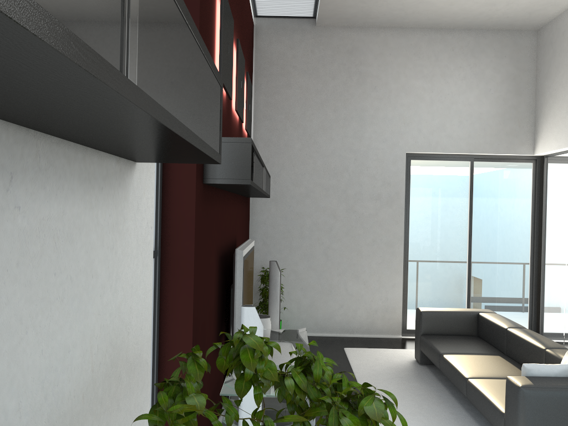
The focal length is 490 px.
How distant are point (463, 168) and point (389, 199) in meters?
1.21

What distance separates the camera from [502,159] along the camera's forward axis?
23.8ft

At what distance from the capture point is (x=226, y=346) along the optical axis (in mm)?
1297

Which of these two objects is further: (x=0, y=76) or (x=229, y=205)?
(x=229, y=205)

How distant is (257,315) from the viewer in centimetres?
331

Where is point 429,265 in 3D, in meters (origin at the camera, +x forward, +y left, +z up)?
(7.25, -2.14, -0.78)

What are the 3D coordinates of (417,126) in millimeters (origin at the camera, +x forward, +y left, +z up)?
(7138, -1944, 1260)

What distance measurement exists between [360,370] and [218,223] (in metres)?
2.77

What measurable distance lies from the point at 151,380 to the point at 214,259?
44.7 inches

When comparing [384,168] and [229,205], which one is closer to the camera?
[229,205]

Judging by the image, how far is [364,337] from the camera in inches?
281

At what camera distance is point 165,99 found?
960 mm

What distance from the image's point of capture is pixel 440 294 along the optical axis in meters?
7.26

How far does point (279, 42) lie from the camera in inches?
281

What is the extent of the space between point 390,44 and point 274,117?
6.52 ft

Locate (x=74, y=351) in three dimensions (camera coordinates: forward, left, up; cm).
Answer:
(128, 55, -36)

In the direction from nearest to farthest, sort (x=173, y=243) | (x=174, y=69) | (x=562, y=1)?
(x=174, y=69)
(x=173, y=243)
(x=562, y=1)

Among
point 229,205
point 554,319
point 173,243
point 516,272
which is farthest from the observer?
point 516,272

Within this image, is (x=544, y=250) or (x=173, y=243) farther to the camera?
(x=544, y=250)

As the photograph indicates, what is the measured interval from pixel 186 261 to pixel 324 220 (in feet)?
14.4

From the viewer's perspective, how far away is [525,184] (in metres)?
7.26

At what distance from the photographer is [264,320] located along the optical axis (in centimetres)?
583

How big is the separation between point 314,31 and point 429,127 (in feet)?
7.10
